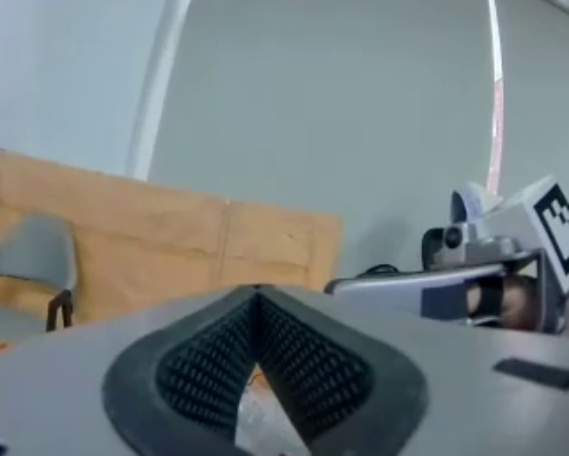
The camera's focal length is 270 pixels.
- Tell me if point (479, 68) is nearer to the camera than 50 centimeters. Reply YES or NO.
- NO
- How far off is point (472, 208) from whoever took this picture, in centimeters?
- 90.3 centimeters
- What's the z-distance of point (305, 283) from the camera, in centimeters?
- 101.3 centimeters
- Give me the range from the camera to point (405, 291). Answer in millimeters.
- 155 millimeters
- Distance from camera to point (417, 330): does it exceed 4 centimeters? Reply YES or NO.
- YES
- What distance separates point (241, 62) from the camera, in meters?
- 1.048 meters
